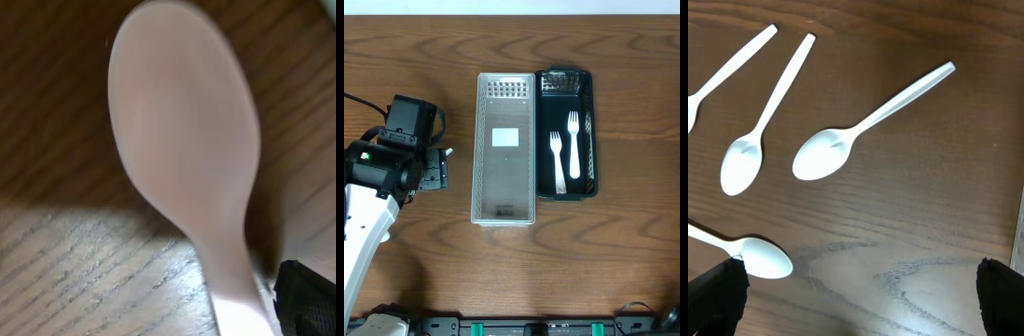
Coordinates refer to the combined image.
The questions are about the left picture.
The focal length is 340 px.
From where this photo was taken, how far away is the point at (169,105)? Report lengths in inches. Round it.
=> 3 inches
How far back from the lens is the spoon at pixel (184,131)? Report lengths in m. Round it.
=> 0.09 meters
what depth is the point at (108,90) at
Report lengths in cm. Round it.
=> 8 centimeters
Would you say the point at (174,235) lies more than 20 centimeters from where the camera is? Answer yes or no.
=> no
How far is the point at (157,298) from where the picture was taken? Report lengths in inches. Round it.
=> 4 inches
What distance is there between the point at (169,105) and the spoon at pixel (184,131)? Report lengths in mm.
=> 8 millimeters
